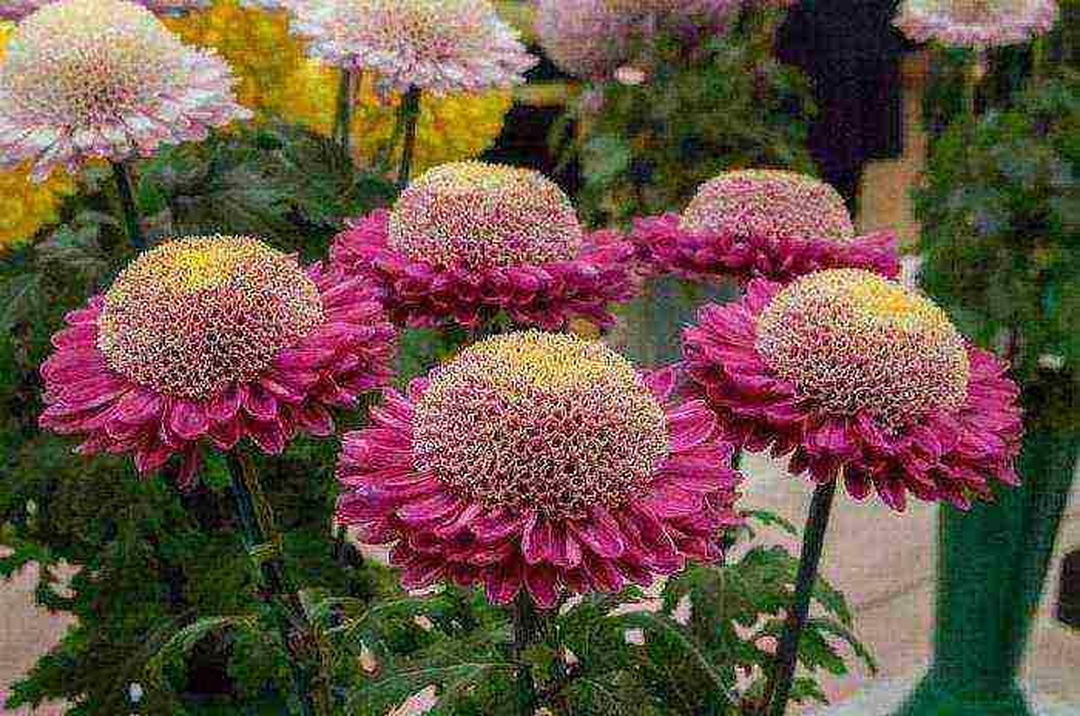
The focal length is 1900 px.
* **the pink chrysanthemum seen at (539,471) longest visible dimension:** 9.2 cm.
* **lens-to-dense yellow disc florets seen at (540,425) distance:** 43.9 cm.
* **the pink chrysanthemum seen at (539,471) camera distance:** 43.2 cm.
* **the dense yellow disc florets seen at (540,425) longest dimension:** 5.8 cm.
